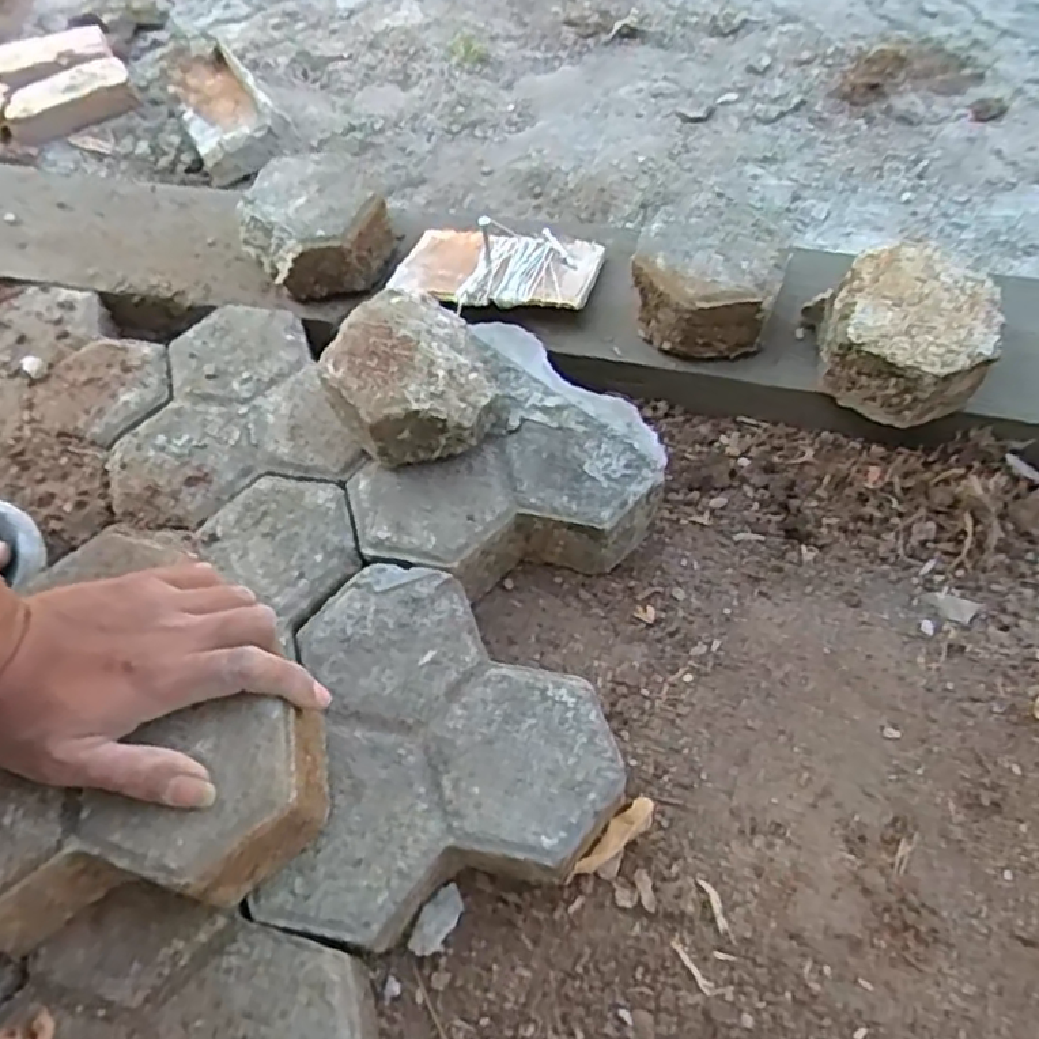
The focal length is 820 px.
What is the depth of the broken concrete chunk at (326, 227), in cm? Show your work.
Edges: (239, 233), (394, 234)
Real size ≈ 11.8 cm
Size in the image = √((394 − 239)² + (234 − 233)²) = 155 px
Distance from the camera = focal length × real size / size in the image = 820 × 11.8 / 155 = 62.4 cm
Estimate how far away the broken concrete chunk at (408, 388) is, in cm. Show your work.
Edges: (377, 293), (458, 455)
Real size ≈ 11.5 cm
Size in the image = √((458 − 377)² + (455 − 293)²) = 181 px
Distance from the camera = focal length × real size / size in the image = 820 × 11.5 / 181 = 52.1 cm
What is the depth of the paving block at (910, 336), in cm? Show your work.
Edges: (816, 336), (1002, 336)
Real size ≈ 12.1 cm
Size in the image = 1002 − 816 = 186 px
Distance from the camera = focal length × real size / size in the image = 820 × 12.1 / 186 = 53.3 cm
